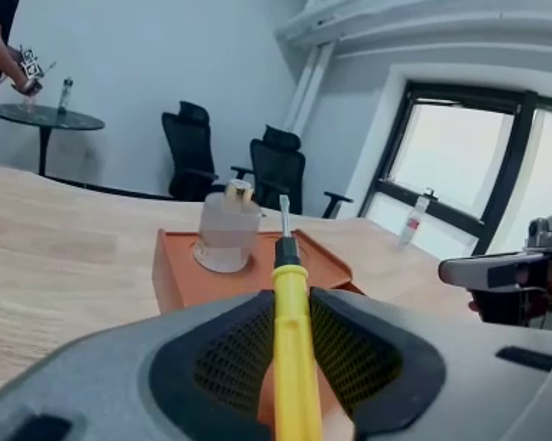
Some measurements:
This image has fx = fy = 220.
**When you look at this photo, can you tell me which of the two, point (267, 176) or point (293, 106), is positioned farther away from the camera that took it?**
Point (293, 106)

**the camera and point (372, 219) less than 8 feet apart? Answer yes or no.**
Yes

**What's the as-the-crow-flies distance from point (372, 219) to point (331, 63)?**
5.0 feet

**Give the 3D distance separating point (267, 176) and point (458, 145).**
4.4 feet

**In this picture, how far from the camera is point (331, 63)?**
5.6 feet

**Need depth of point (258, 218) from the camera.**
0.8 feet

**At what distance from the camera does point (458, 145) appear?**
3.7 feet

